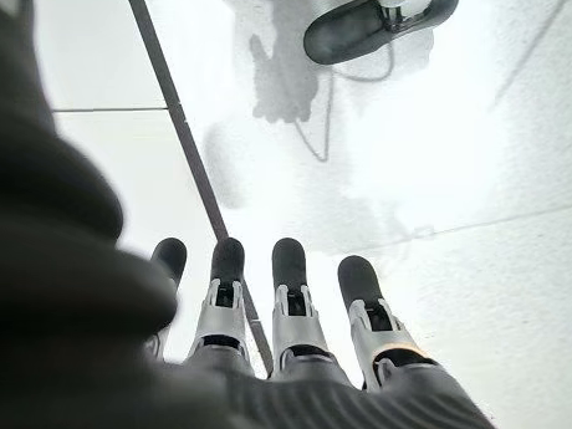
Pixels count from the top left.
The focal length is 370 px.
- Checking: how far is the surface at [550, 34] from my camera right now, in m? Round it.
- 0.47 m
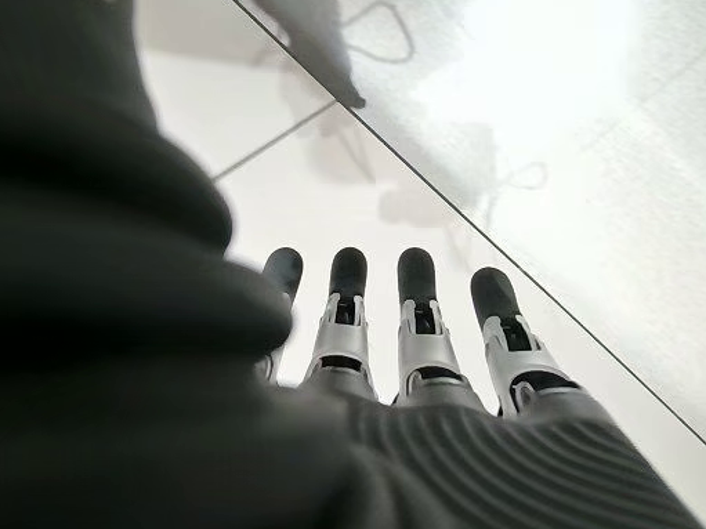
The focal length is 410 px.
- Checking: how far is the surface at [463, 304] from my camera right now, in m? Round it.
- 0.40 m
